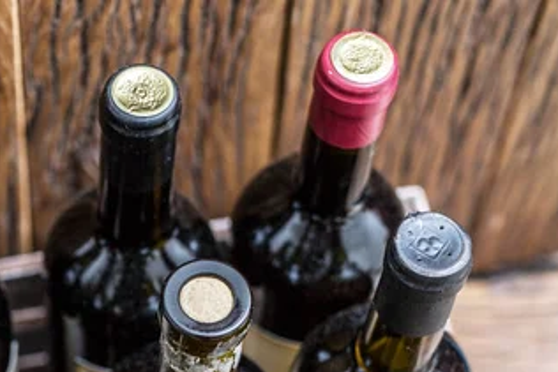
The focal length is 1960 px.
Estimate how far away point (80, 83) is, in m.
0.823
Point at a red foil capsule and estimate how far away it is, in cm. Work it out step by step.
Position in the image: (354, 89)
Endpoints: (338, 147), (368, 32)
Span in the image = sqrt((368 - 338)^2 + (147 - 32)^2) = 119 px
True span ≈ 4.2 cm
Distance from the camera = focal length * true span / span in the image = 1960 * 4.2 / 119 = 69.2 cm
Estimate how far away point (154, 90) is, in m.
0.682
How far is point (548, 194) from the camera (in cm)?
95.0
